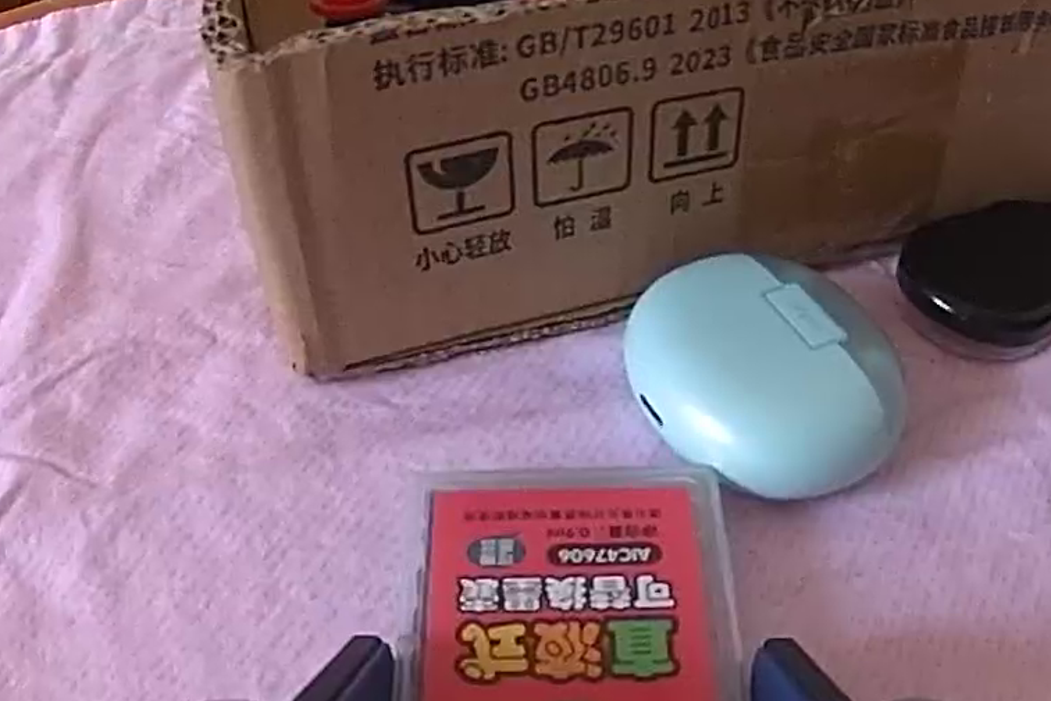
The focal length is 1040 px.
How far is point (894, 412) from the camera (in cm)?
18.8
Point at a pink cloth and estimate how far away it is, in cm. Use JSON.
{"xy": [4, 438], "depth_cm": 20.0}
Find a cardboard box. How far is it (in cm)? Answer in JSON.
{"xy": [445, 181], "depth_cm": 18.7}
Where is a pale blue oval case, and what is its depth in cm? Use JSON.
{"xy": [762, 369], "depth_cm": 18.9}
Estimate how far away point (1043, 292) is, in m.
0.221
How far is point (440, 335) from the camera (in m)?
0.213
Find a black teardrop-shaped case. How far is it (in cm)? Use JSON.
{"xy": [993, 281], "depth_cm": 22.3}
